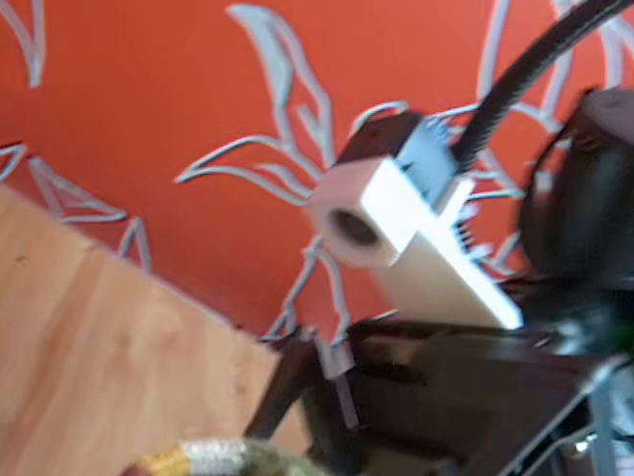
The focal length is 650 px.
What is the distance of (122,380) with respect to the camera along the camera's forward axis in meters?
0.49

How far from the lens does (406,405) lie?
281mm

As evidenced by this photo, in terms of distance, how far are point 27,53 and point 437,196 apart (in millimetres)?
484

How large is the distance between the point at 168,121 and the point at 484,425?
18.22 inches

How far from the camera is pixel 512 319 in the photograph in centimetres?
26.4

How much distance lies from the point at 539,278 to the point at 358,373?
3.52 inches

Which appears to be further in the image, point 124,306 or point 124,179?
point 124,179

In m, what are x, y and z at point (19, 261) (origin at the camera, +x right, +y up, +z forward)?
(-0.250, -0.018, 0.512)

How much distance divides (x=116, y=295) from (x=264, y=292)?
204mm

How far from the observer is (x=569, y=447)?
216mm

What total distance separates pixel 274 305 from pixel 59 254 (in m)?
0.27

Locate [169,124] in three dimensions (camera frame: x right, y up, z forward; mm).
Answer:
(-147, 102, 629)

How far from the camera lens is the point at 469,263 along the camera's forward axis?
0.25 m

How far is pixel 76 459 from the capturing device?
1.355ft

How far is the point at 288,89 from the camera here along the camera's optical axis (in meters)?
0.63

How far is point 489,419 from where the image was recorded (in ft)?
0.82

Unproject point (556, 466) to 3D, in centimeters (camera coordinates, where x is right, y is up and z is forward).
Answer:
(7.5, -7.0, 21.8)

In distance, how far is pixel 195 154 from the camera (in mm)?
647

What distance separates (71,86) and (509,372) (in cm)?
50.7
